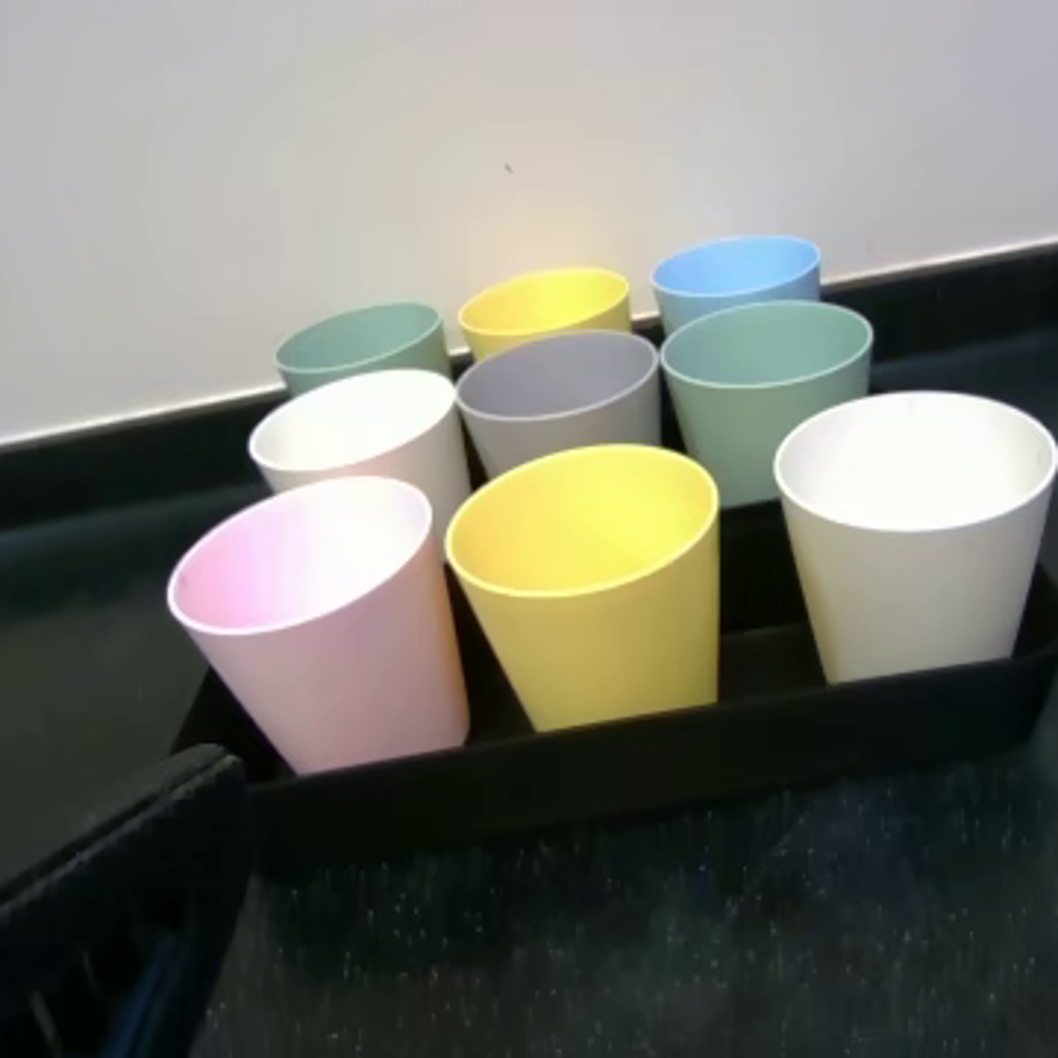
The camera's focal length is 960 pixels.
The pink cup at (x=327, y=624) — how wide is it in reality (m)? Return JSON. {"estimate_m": 0.065}
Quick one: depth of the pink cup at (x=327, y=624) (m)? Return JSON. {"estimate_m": 0.245}
